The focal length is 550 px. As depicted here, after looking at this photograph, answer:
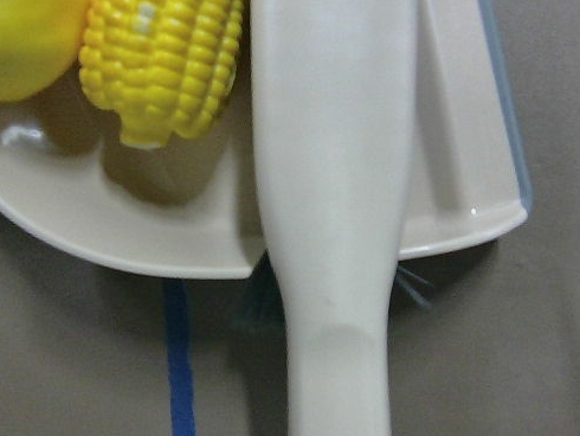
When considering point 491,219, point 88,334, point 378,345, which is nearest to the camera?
point 378,345

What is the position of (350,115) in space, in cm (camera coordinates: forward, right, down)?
(14.4, 1.6, -2.7)

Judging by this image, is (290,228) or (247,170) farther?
(247,170)

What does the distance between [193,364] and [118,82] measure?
0.371 ft

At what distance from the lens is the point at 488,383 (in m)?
0.202

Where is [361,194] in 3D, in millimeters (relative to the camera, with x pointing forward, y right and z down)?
(143, 19, -6)

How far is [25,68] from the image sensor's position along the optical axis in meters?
0.155

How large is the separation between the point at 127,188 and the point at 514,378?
6.27 inches

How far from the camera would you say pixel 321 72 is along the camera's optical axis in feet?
0.473

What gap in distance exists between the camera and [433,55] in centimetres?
19.7

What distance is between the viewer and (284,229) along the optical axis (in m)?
0.144

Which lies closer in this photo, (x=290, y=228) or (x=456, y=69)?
(x=290, y=228)

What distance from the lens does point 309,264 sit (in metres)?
0.141

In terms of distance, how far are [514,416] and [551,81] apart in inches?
4.83

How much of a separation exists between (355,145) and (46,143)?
11.4cm

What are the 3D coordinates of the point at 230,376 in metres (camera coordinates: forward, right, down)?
(0.213, -0.024, 0.062)

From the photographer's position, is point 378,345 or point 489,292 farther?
point 489,292

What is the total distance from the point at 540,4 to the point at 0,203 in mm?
194

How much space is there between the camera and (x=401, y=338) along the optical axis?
206 millimetres

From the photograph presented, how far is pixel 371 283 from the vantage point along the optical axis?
0.141 m

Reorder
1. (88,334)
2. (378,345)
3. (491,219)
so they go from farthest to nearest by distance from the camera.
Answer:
1. (88,334)
2. (491,219)
3. (378,345)

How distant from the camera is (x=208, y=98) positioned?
16.6 centimetres

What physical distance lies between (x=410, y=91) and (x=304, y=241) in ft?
0.166
